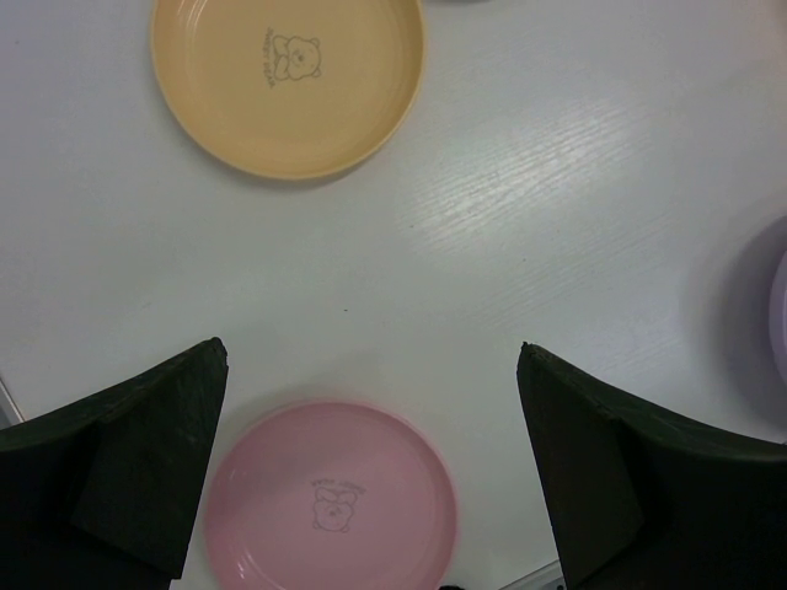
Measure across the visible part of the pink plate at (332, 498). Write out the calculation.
Real span ~ 19.2 cm
Opposite edges: (209, 495), (454, 495)
Span in pixels = 454 - 209 = 245 px
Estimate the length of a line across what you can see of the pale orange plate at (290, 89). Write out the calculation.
Real span ~ 18.9 cm
Opposite edges: (162, 89), (417, 89)
Span in pixels = 417 - 162 = 255 px
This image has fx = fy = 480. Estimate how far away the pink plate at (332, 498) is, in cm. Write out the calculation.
Depth = focal length * real span / span in pixels = 480 * 19.2 / 245 = 37.6 cm
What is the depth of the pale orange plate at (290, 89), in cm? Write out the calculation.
Depth = focal length * real span / span in pixels = 480 * 18.9 / 255 = 35.6 cm
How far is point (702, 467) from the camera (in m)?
0.06
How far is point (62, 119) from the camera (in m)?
0.36
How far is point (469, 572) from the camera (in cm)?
39.8
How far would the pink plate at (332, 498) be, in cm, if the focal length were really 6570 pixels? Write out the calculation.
Depth = focal length * real span / span in pixels = 6570 * 19.2 / 245 = 514.9 cm
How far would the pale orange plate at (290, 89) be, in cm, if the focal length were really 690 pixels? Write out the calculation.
Depth = focal length * real span / span in pixels = 690 * 18.9 / 255 = 51.1 cm
